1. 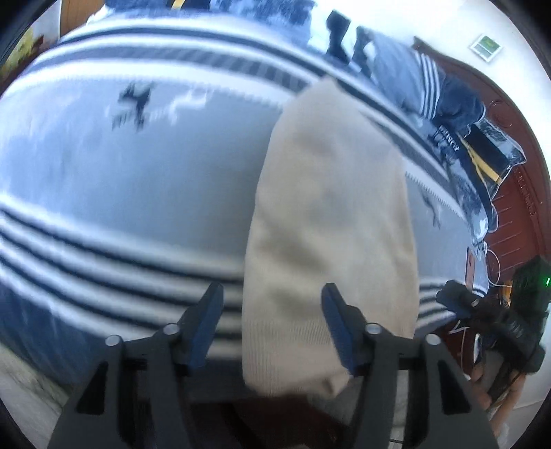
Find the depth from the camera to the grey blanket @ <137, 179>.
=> 17.6 cm.
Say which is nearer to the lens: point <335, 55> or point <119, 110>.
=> Point <119, 110>.
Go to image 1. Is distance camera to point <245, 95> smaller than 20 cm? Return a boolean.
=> False
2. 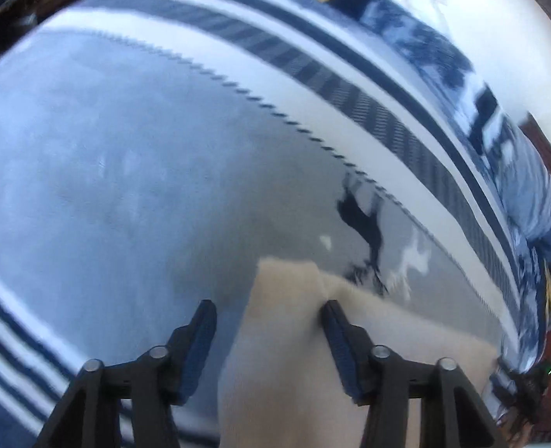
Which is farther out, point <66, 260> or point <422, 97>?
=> Point <422, 97>.
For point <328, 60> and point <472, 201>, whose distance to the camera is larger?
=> Point <472, 201>.
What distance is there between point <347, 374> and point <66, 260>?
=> 15.1 cm.
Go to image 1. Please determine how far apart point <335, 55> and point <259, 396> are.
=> 99.0 cm.
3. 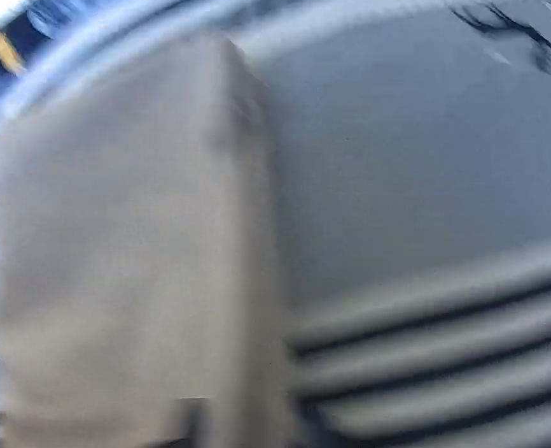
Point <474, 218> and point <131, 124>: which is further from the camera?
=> Point <131, 124>.
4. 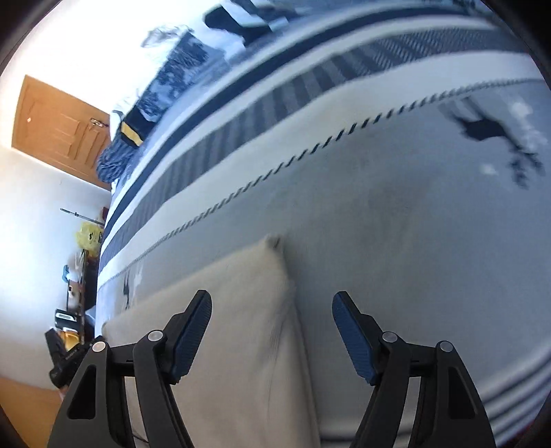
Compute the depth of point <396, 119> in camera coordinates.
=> 14.6 cm.
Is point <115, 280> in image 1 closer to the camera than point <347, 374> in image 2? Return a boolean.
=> False
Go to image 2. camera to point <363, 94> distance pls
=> 32.0 cm.
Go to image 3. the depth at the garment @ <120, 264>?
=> 21.0 cm.
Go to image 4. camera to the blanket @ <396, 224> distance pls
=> 13.0 cm.
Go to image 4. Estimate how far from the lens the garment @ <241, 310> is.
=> 16.2 cm.
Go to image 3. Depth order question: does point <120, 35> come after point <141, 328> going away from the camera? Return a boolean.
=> True
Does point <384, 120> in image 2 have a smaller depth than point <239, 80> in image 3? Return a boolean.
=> False
